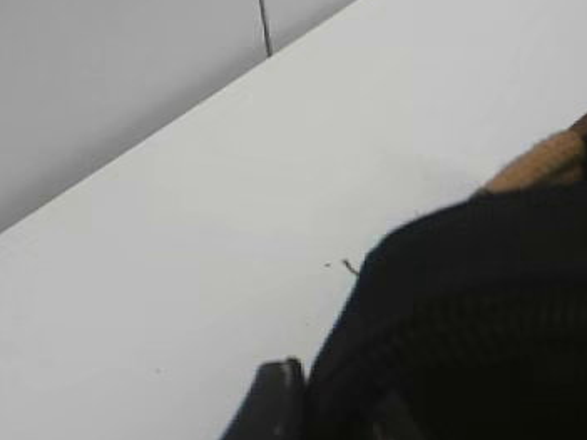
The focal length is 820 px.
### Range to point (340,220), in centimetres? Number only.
45.2

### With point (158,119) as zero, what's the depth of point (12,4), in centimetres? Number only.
-10.8

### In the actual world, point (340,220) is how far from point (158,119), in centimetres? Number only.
17.1

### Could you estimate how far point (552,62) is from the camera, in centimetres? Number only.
55.2

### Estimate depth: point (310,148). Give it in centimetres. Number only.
50.7

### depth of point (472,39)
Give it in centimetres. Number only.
58.8

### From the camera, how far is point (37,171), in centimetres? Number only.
50.1

